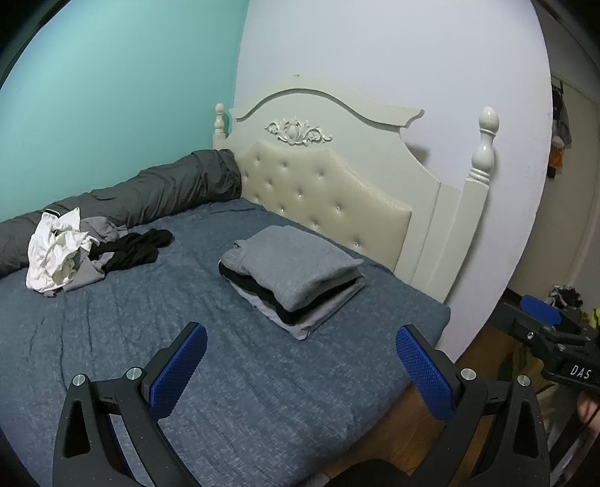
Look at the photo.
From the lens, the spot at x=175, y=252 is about 77.2 cm away.
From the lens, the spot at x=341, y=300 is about 56.3 cm away.
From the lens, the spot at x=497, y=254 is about 51.3 cm away.
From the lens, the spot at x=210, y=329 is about 50.0 cm away.
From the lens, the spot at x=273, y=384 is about 38.8 cm away.
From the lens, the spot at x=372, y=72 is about 61.2 cm away.
